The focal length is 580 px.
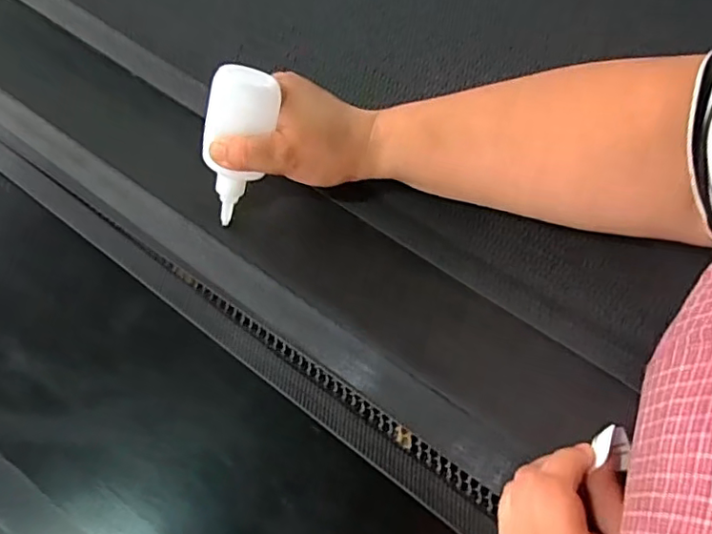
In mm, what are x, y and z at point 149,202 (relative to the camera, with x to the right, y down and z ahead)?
(-170, -53, 465)

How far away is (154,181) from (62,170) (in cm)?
9.0

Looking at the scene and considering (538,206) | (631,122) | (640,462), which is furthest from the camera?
(538,206)

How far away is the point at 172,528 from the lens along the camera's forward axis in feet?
1.283

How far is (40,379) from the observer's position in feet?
1.407

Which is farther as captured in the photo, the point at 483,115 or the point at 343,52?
the point at 343,52

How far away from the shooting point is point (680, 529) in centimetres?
23.1

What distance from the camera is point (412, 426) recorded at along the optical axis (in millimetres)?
405

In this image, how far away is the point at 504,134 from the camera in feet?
1.220

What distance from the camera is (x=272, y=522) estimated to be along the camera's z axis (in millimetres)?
390

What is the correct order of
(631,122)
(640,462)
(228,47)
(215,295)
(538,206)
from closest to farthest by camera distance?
(640,462)
(631,122)
(538,206)
(215,295)
(228,47)

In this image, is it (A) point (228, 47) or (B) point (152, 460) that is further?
(A) point (228, 47)

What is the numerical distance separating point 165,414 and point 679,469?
1.068ft

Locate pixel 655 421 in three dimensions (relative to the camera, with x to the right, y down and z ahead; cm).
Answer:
(13.7, 7.1, 27.5)

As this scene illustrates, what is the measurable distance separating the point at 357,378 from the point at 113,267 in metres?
0.221

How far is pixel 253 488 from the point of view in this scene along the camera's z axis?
40.0 cm

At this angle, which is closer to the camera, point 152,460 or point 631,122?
point 631,122

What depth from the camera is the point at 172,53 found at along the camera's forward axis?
19.97 inches

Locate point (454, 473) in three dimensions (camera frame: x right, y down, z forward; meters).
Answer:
(0.066, 0.140, 0.396)

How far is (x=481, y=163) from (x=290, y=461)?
244 millimetres

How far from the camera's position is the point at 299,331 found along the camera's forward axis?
1.391ft

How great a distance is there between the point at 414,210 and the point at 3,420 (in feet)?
1.135

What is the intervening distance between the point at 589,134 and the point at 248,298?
10.21 inches
